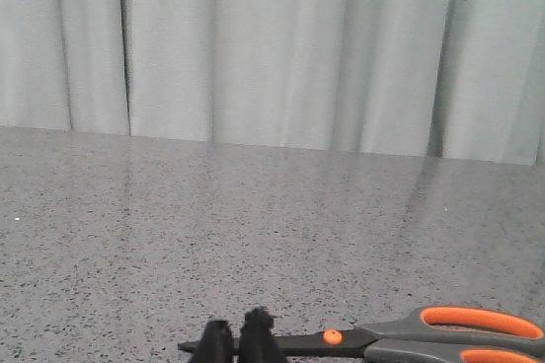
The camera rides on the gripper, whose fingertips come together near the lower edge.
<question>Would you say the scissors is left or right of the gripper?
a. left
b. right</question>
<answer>b. right</answer>
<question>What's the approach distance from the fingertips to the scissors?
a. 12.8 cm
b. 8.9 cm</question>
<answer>a. 12.8 cm</answer>
